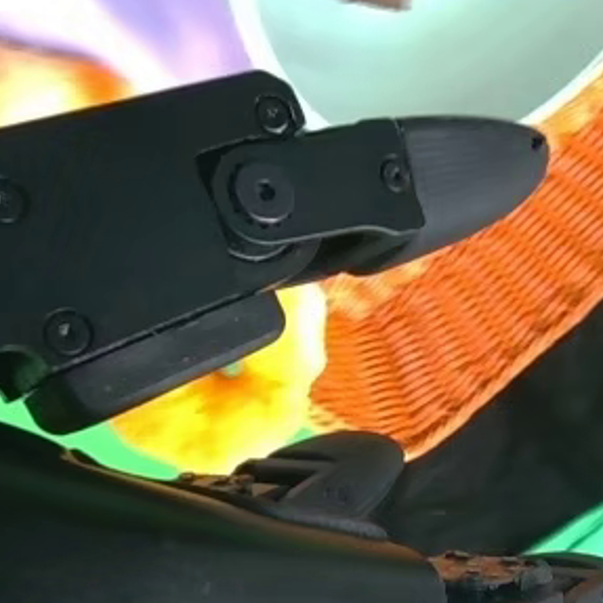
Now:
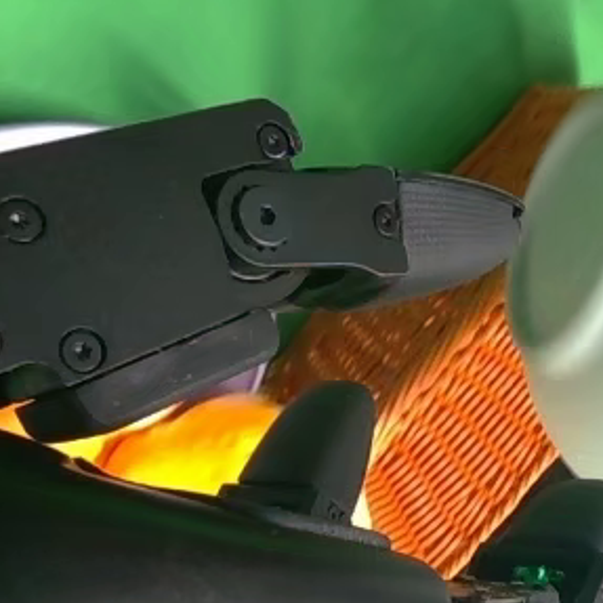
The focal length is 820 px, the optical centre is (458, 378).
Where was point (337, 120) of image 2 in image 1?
out of view
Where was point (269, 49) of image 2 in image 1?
out of view
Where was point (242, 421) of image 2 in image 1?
hidden
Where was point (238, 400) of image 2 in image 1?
hidden
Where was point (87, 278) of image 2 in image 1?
on the gripper
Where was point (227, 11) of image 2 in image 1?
out of view
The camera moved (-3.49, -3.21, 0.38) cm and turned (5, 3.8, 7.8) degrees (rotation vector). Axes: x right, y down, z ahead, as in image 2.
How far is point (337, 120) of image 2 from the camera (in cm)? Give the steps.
Same point in image 1: out of view, so can't triangulate
Depth by eye ≈ 33.3 cm
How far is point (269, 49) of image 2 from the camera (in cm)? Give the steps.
Same point in image 1: out of view, so can't triangulate
Depth by eye ≈ 28.8 cm
